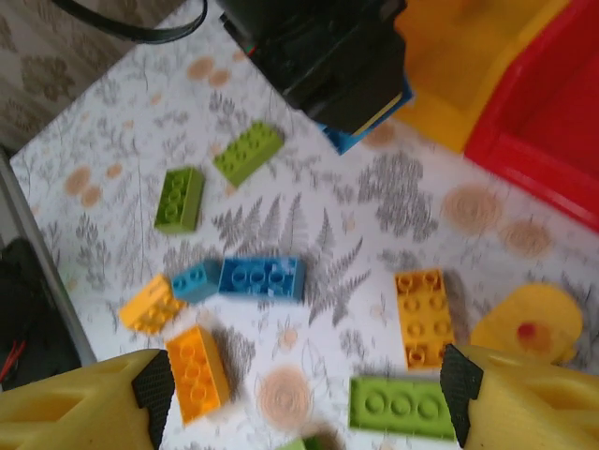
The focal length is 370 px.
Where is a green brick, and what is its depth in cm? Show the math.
Position in the image: (255, 147)
Opposite edges: (223, 175), (274, 129)
Size in the image = sqrt((274 - 223)^2 + (175 - 129)^2) = 69 px
Real size: about 6.4 cm
Distance = focal length * real size / size in the image = 370 * 6.4 / 69 = 34.3 cm
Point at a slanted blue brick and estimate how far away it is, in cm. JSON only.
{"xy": [197, 283], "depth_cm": 29.0}
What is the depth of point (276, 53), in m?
0.157
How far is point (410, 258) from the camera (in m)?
0.273
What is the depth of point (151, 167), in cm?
40.6
